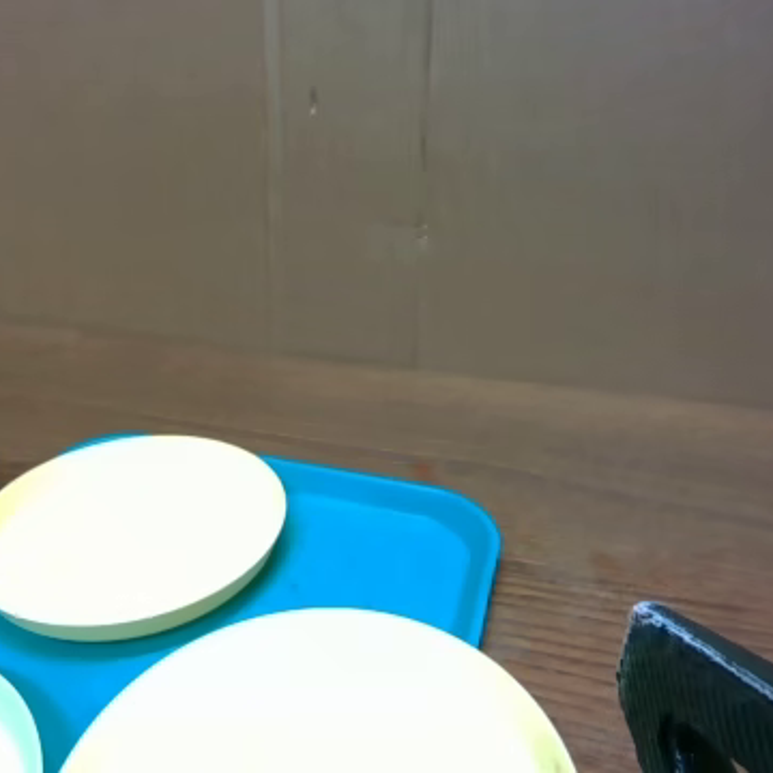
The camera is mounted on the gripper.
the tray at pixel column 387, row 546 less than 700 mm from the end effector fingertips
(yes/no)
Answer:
Yes.
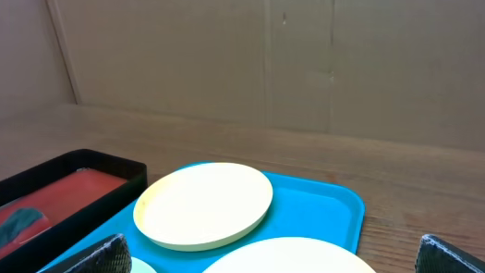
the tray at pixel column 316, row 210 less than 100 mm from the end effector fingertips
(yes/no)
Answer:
No.
